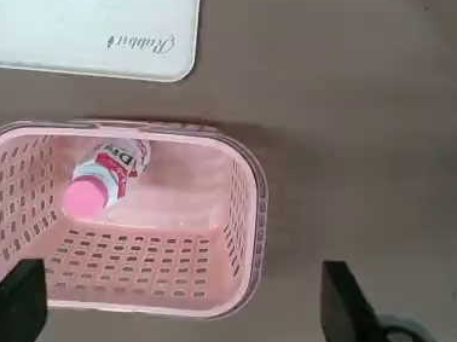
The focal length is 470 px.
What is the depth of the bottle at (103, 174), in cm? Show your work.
Physical span ≈ 4.9 cm
Edge pixels: (91, 159), (121, 196)
Span in the image = √((121 − 91)² + (196 − 159)²) = 48 px
Distance = focal length × physical span ÷ span in the image = 470 × 4.9 ÷ 48 = 48.0 cm
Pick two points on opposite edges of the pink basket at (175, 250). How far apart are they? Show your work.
Physical span ≈ 20.3 cm
Edge pixels: (111, 309), (122, 122)
Span in the image = √((122 − 111)² + (309 − 122)²) = 187 px
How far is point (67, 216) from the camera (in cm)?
64.7
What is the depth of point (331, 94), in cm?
61.6
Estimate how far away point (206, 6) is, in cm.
60.2
